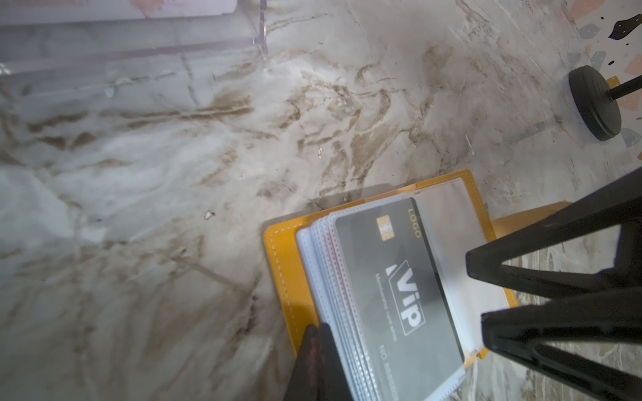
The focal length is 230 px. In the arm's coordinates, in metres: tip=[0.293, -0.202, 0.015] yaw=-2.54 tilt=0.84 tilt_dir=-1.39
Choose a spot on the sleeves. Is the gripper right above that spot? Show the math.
Sleeves: pixel (323, 277)
Spot straight below the gripper: (307, 338)
Offset right in the picture ~ 0.003 m
Offset up in the picture ~ 0.024 m
Picture right, in the arm's axes = (cos(yaw), sin(yaw)) = (cos(-2.54), sin(-2.54)) = (-0.824, -0.566)
Picture up, in the arm's axes = (-sin(yaw), cos(yaw)) = (0.566, -0.824)
Move = offset right * picture right + offset up * picture up = 0.003 * (-0.824, -0.566) + 0.024 * (0.566, -0.824) = (0.011, -0.021) m
New position = tip + move = (0.293, -0.202) + (0.011, -0.021) = (0.304, -0.223) m
Length of the move = sqrt(0.011**2 + (-0.021)**2) = 0.024 m
Lined up (within 0.02 m)? 0.024 >= 0.02, so no
